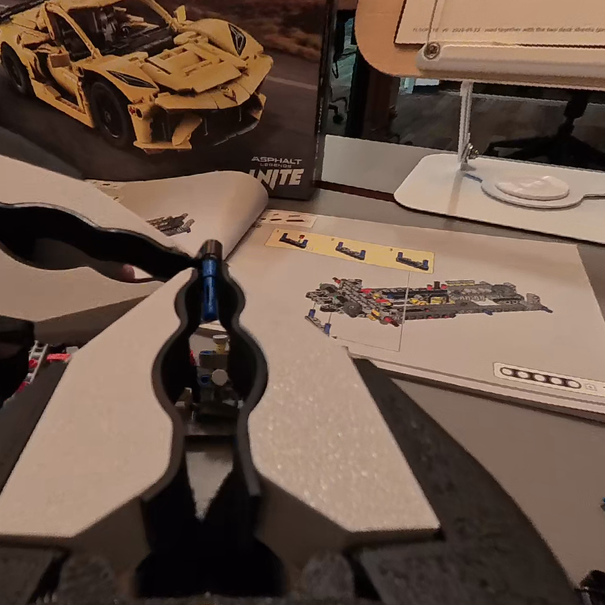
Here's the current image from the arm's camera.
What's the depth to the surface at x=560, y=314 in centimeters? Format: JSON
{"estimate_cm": 34.7}
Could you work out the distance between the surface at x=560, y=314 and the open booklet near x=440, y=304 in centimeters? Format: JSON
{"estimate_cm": 7.4}
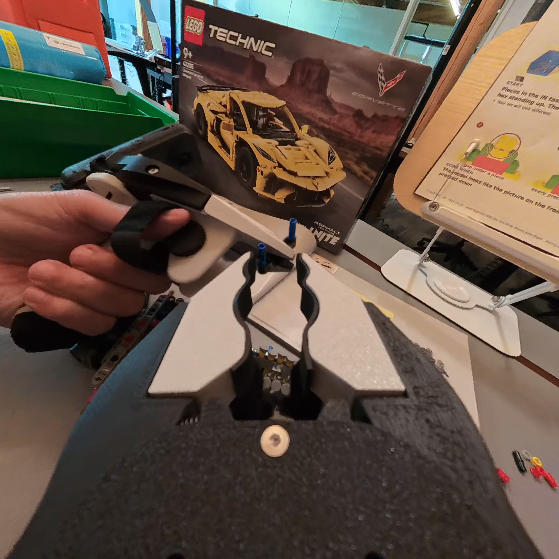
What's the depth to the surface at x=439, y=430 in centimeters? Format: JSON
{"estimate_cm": 5.5}
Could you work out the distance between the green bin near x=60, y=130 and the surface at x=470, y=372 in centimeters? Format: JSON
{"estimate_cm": 64.7}
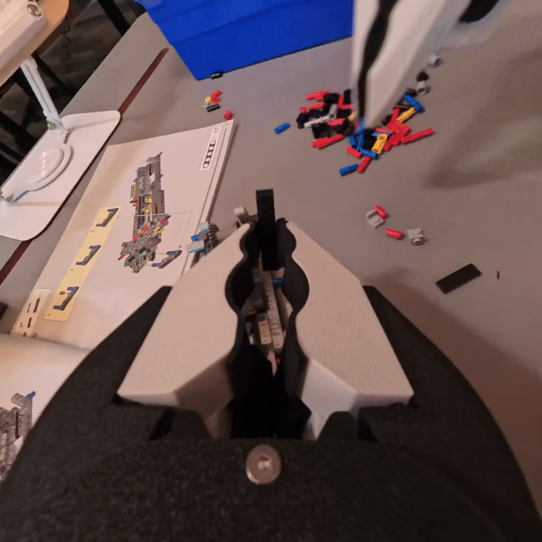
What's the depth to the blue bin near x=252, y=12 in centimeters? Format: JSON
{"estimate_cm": 30.4}
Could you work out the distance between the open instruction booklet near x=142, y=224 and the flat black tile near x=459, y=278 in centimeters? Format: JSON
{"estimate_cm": 27.8}
